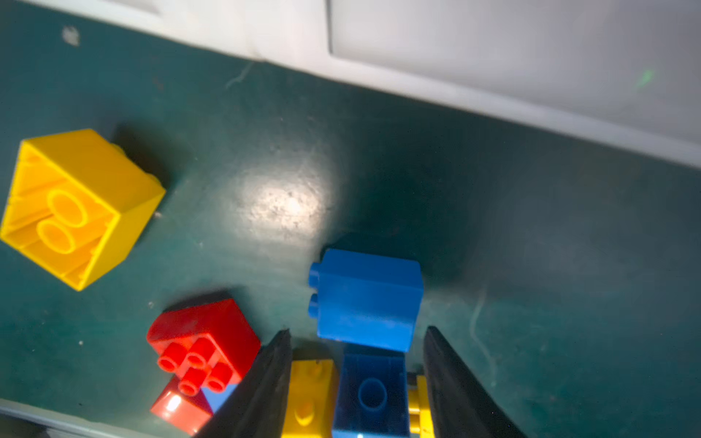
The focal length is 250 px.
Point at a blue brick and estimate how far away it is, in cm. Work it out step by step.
Pixel: (366, 300)
Endpoints: (317, 290), (419, 308)
Apparent span = sqrt((419 - 317)^2 + (308 - 290)^2) = 104 px
True span: about 3.9 cm
Depth = focal length * true span / apparent span = 250 * 3.9 / 104 = 9.4 cm
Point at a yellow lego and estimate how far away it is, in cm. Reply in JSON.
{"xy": [84, 199], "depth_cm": 8.2}
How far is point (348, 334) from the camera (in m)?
0.099
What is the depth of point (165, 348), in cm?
11.2
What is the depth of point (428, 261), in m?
0.102
